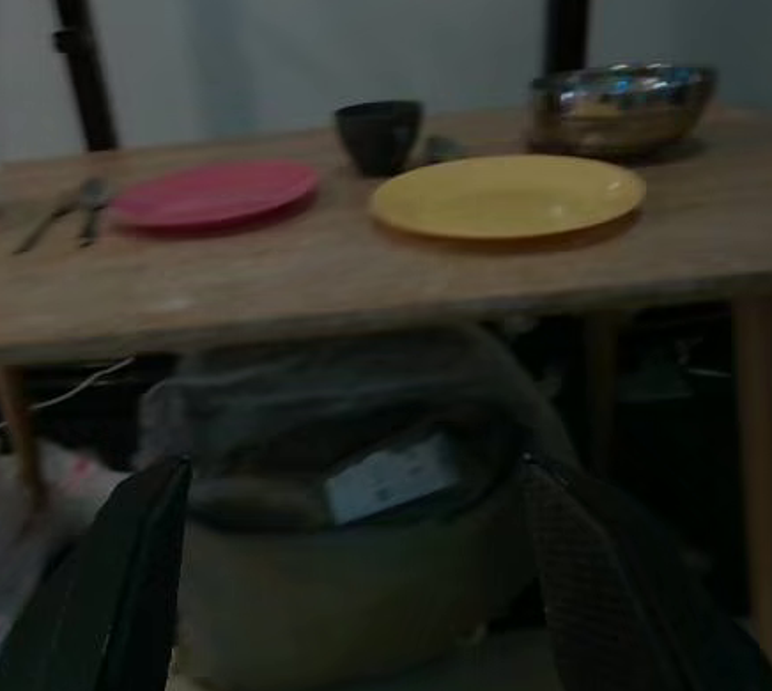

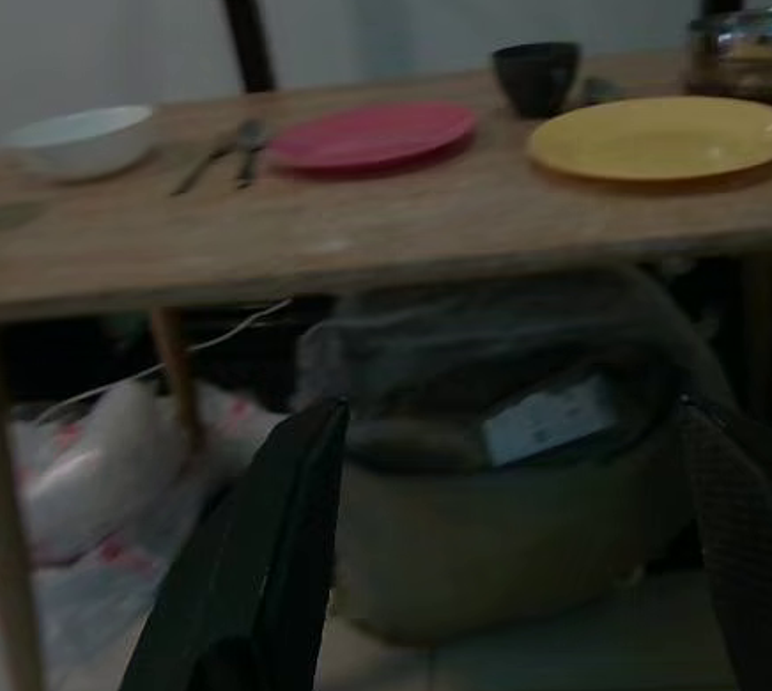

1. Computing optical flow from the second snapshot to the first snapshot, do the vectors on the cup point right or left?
left
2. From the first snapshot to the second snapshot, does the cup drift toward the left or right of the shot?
right
